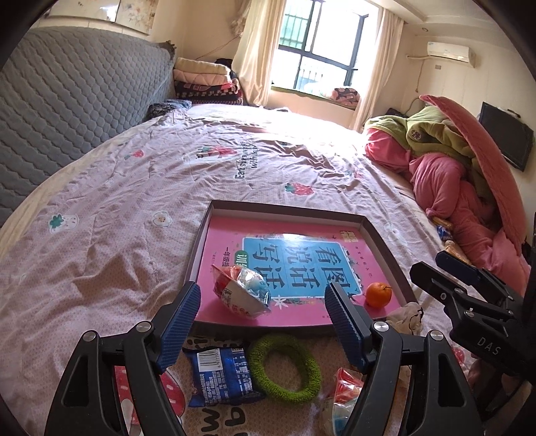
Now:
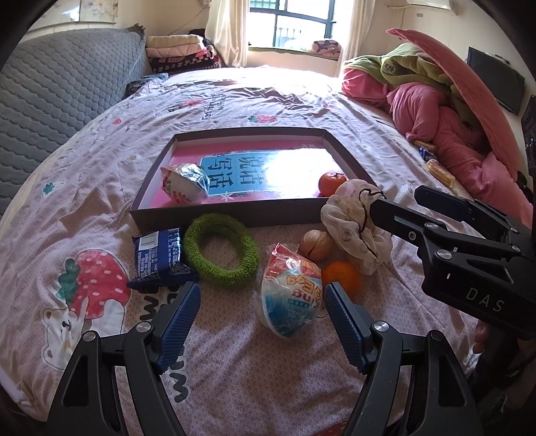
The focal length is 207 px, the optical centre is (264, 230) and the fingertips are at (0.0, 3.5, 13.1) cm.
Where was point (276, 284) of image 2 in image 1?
[343, 409]
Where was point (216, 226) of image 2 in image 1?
[281, 346]
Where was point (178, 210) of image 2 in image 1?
[240, 327]
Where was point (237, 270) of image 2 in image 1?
[305, 394]
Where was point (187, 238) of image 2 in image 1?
[254, 362]
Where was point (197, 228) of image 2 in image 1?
[263, 352]
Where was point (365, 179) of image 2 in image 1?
[411, 297]
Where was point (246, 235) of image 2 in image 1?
[310, 358]
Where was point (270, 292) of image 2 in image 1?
[339, 417]
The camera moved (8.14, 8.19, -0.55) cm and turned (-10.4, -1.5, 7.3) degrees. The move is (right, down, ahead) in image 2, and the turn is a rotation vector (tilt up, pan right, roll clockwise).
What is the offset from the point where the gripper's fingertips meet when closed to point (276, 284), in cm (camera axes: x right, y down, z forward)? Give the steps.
Match in image 1: (343, 409)
Lens distortion: too large to triangulate
Depth by eye: about 14.4 cm
Right of the camera = (x - centre x) * depth / focal length = (276 - 264) * 14.4 / 207 = 0.8 cm
Down from the camera = (y - centre y) * depth / focal length = (284 - 230) * 14.4 / 207 = 3.8 cm
Offset = (right, down, depth) - fingertips = (0.8, 3.8, 14.4) - (0.0, 3.5, 13.1) = (0.8, 0.3, 1.3) cm
Between the fingers? maybe
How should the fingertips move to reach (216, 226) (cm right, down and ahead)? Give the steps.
Match in image 1: (281, 346)
Lens distortion: significant, but it mostly cancels in the depth
Corrected for the turn = (281, 346) rotated by (10.4, 1.5, -7.3) degrees = (296, 298)
Shift in x = 296 - 216 = 80 px
Pixels from centre = 296 - 264 = 32 px
Depth = (focal length * move right - pixels from centre * move ahead) / shift = (207 * 8.14 - 32 * (-0.55)) / 80 = (1684.98 - (-17.6)) / 80 = 1702.58 / 80 = 21.3 cm
Right of the camera = (x - centre x) * depth / focal length = (216 - 264) * 21.3 / 207 = -4.9 cm
Down from the camera = (y - centre y) * depth / focal length = (226 - 230) * 21.3 / 207 = -0.4 cm
Offset = (right, down, depth) - fingertips = (-4.9, -0.4, 21.3) - (0.0, 3.5, 13.1) = (-4.9, -3.9, 8.2) cm
Between the fingers? no
